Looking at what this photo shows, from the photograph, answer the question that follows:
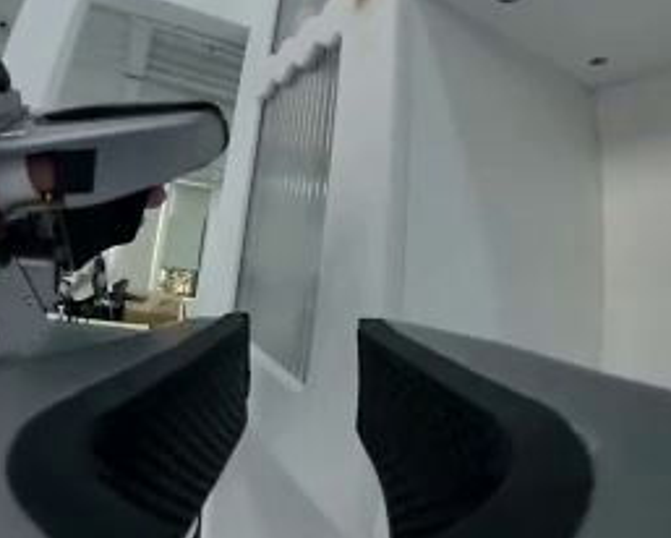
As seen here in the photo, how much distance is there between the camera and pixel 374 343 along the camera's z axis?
0.357 feet

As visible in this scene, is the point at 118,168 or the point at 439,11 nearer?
the point at 118,168

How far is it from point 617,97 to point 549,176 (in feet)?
0.421

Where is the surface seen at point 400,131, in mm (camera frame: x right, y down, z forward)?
(35, -70, 195)

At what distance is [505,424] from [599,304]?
31.9cm

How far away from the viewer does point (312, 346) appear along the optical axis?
0.812 ft

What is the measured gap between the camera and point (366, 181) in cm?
20.8

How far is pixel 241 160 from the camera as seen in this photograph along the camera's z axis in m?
0.416

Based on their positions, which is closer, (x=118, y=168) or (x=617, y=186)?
(x=118, y=168)

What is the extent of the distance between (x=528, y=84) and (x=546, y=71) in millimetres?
36

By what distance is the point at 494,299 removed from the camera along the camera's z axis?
244mm

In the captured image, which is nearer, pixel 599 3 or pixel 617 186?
pixel 599 3

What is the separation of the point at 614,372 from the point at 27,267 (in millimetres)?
418

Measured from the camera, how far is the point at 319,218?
26.2cm

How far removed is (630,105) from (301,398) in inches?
13.92

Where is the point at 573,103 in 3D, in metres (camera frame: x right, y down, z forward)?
(0.208, -0.128, 0.291)

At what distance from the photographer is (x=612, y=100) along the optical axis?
0.986 feet

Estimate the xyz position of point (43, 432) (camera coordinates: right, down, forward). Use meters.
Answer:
(-0.038, 0.024, 0.047)

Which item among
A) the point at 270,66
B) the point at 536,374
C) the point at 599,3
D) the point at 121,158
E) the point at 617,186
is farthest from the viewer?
the point at 270,66

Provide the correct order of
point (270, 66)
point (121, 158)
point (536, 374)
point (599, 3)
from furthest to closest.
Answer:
point (270, 66) → point (599, 3) → point (121, 158) → point (536, 374)

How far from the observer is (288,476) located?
265 mm

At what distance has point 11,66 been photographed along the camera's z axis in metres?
1.068

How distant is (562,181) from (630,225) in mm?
85
